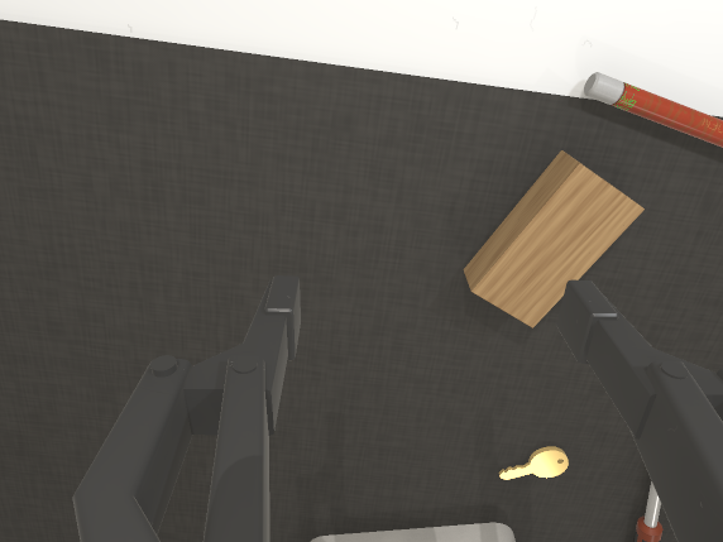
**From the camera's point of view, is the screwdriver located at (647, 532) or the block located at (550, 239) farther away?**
screwdriver

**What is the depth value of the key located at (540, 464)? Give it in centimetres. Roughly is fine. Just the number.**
33

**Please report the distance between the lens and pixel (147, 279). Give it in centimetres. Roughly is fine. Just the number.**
28

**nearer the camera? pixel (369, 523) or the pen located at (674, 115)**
pen located at (674, 115)

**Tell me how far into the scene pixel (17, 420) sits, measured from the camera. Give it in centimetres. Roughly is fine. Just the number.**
33

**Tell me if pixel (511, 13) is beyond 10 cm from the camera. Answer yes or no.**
yes

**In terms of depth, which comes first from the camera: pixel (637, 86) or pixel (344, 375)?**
pixel (637, 86)

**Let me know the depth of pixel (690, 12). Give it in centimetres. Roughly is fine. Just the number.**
22

